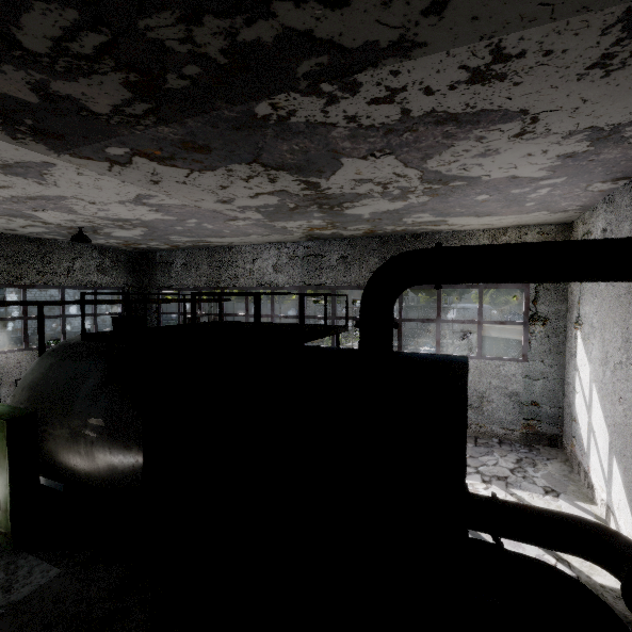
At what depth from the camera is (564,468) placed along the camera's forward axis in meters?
9.22

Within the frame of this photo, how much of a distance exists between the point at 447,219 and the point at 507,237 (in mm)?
2580

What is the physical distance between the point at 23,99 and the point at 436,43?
177 inches

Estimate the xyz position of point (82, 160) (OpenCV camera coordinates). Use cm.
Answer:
(-385, -258, 569)

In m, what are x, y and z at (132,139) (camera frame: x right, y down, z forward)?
(-2.61, -2.53, 4.90)

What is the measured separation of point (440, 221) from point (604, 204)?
3.74 metres

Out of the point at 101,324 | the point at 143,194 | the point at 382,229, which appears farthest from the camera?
the point at 101,324

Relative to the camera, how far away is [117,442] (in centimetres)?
594

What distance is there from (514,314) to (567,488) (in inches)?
1400

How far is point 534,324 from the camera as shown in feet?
34.6

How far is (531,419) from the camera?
35.1ft

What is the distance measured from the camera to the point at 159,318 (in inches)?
678

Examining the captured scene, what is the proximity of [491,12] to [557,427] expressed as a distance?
37.7ft

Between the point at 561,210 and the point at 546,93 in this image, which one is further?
the point at 561,210

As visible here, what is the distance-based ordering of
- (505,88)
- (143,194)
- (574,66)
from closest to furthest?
(574,66) < (505,88) < (143,194)

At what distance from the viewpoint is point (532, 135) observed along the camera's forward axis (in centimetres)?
465

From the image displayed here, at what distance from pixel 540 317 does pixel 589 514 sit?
17.8ft

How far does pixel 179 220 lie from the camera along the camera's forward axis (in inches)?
397

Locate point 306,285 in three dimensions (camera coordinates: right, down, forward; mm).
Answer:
(-365, -1266, 13726)

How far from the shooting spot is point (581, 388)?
8783 millimetres

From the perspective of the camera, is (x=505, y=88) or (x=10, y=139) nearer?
(x=505, y=88)

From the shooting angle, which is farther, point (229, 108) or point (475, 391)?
point (475, 391)

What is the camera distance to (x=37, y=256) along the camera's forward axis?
43.7 ft
